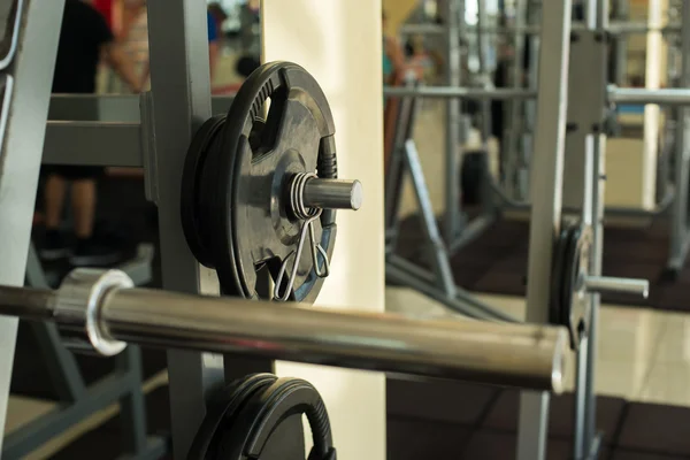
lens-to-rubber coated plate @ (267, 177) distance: 6.7ft
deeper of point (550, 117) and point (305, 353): point (550, 117)
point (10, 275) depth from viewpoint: 6.6ft
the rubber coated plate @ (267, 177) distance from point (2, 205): 1.4ft
